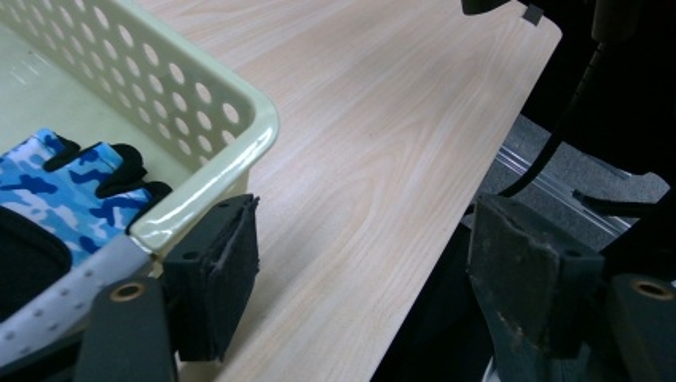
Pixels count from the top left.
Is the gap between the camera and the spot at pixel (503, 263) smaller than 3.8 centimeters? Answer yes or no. No.
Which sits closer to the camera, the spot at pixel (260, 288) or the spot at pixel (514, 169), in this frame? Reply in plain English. Between the spot at pixel (514, 169) and the spot at pixel (260, 288), the nearer to the camera turns out to be the spot at pixel (260, 288).
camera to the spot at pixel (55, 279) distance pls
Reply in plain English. The estimated depth of the spot at pixel (55, 279) from the camera is 13.7 centimeters.
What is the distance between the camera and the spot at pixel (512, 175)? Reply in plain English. Looking through the camera, the spot at pixel (512, 175) is about 123.1 centimeters away.
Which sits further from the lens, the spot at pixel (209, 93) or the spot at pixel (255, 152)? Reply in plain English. Of the spot at pixel (255, 152) and the spot at pixel (209, 93), the one sitting further away is the spot at pixel (209, 93).
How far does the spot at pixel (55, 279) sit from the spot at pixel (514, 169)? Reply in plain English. Taking depth into account, the spot at pixel (514, 169) and the spot at pixel (55, 279) are 135.5 centimeters apart.
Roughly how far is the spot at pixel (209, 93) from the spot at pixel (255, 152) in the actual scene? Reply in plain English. The segment joining the spot at pixel (209, 93) and the spot at pixel (255, 152) has a length of 4.1 centimeters.
